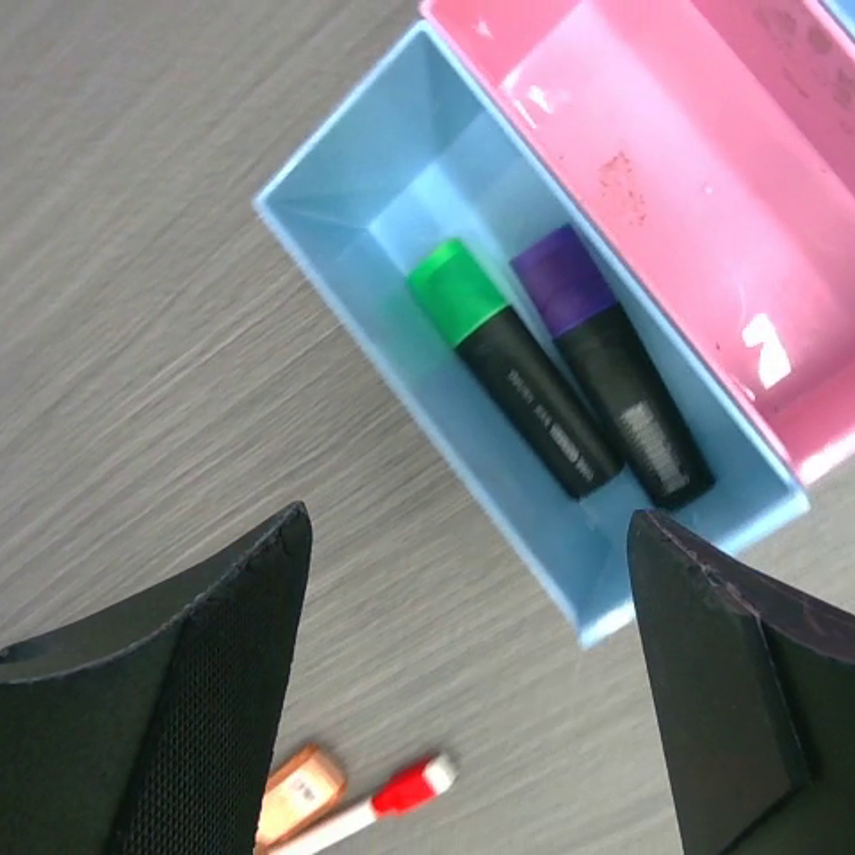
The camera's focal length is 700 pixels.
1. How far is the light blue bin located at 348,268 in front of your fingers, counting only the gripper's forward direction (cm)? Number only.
11
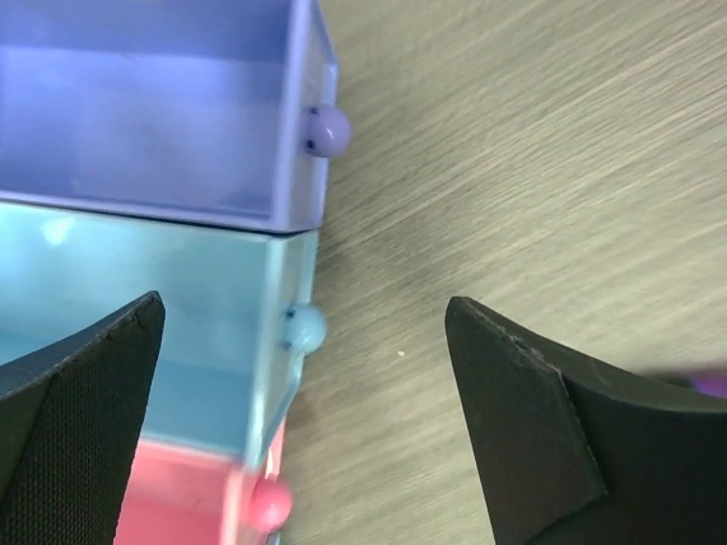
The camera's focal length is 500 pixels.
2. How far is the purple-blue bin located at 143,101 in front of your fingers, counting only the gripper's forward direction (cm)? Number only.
13
